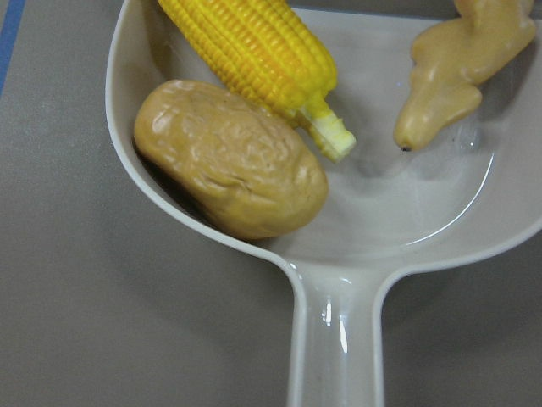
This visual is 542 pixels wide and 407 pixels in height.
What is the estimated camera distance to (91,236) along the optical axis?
0.695 ft

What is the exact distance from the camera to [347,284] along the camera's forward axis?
0.153 metres

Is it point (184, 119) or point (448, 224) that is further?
point (448, 224)

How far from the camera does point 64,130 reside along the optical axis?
22.6cm

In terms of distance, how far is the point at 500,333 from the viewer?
20.3 cm

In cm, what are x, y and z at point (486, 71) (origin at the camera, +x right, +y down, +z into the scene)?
(11.1, -6.9, 20.2)

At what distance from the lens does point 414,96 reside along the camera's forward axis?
0.666 ft

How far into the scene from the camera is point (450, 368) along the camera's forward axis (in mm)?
199

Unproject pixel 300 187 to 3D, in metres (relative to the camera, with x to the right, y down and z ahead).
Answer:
(0.013, -0.008, 0.172)

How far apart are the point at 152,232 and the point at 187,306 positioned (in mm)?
44

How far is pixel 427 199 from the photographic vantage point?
0.713 ft

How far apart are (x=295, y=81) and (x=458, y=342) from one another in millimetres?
154

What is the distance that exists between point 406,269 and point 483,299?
9.2 cm

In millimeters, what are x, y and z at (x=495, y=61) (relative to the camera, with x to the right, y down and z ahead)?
(115, -74, 201)

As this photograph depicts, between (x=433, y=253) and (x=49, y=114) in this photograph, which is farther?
(x=49, y=114)

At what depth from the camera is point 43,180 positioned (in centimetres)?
21.9

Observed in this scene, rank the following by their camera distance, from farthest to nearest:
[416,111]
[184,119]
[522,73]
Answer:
[522,73], [416,111], [184,119]

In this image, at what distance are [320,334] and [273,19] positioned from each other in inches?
5.64

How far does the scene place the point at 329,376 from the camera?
138 millimetres

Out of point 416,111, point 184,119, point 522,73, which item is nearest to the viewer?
point 184,119

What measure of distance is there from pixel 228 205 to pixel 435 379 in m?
0.137

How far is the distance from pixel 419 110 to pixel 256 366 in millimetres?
153
